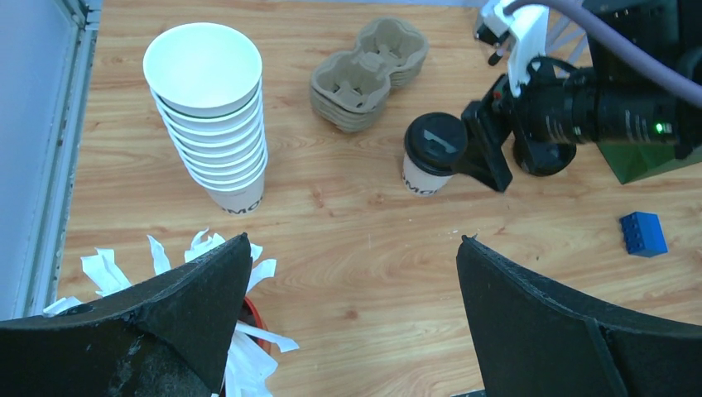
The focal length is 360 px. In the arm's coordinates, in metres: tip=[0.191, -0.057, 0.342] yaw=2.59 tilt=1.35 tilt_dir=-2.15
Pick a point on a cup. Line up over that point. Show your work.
Cup: at (203, 64)
Where the gripper would land: (316, 331)
Offset right in the image ≈ -0.123 m
Offset up in the image ≈ 0.198 m
Image right, in the arm's axes = (cos(yaw), sin(yaw)) = (cos(2.59), sin(2.59)) = (-0.852, 0.524)
Image up, in the arm's axes = (-sin(yaw), cos(yaw)) = (-0.524, -0.852)
Move = offset right × image right + offset up × image up = -0.123 × (-0.852, 0.524) + 0.198 × (-0.524, -0.852) = (0.001, -0.233) m
Target = tip + move = (0.191, -0.057) + (0.001, -0.233) = (0.192, -0.290) m
Distance to move = √(0.001² + (-0.233)²) = 0.233 m
Already lined up (within 0.02 m)? 0.233 ≥ 0.02, so no
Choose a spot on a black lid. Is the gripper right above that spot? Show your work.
Black lid: at (435, 136)
Where the gripper would land: (316, 331)
Offset right in the image ≈ 0.128 m
Offset up in the image ≈ 0.220 m
Image right, in the arm's axes = (cos(yaw), sin(yaw)) = (cos(2.59), sin(2.59)) = (-0.852, 0.524)
Image up, in the arm's axes = (-sin(yaw), cos(yaw)) = (-0.524, -0.852)
Move = offset right × image right + offset up × image up = 0.128 × (-0.852, 0.524) + 0.220 × (-0.524, -0.852) = (-0.224, -0.120) m
Target = tip + move = (0.191, -0.057) + (-0.224, -0.120) = (-0.033, -0.177) m
Distance to move = √((-0.224)² + (-0.120)²) = 0.254 m
Lined up (within 0.02 m)? 0.254 ≥ 0.02, so no
